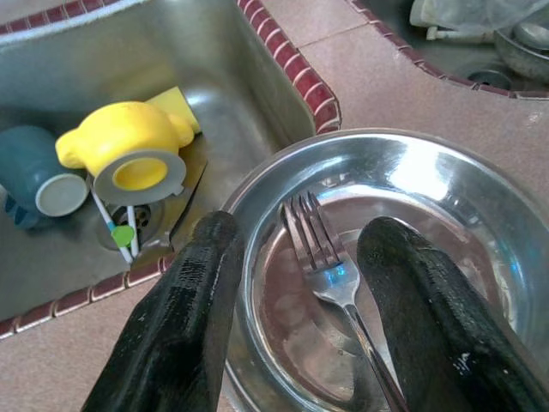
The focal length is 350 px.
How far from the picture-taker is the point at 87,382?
15.4 cm

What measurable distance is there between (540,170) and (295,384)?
161mm

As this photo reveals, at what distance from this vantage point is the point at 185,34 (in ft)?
1.283

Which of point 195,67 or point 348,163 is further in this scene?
point 195,67

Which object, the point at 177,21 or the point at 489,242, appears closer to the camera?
the point at 489,242

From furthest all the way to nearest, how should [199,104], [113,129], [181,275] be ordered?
[199,104]
[113,129]
[181,275]

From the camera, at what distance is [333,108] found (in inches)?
8.69

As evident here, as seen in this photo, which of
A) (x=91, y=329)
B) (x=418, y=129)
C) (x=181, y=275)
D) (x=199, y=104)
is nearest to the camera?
(x=181, y=275)

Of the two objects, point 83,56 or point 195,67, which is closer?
point 83,56

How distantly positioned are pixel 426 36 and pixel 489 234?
0.424 meters

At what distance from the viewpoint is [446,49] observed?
449 millimetres

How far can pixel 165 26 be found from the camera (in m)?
0.380

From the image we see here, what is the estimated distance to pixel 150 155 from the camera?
35.8cm

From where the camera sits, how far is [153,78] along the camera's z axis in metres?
0.426

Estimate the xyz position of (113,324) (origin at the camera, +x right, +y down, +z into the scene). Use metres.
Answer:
(-0.079, 0.057, 0.166)

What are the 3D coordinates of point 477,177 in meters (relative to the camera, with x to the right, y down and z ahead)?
(0.086, -0.013, 0.147)

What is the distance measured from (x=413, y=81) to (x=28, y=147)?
1.299 feet

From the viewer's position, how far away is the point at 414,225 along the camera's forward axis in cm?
16.0

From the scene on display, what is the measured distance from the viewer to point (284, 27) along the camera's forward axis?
0.277 m

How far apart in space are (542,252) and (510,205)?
0.021m

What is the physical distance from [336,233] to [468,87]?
0.440ft

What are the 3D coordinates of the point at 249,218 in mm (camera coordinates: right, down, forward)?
(-13, 6, 164)

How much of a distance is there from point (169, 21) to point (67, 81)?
13.8cm
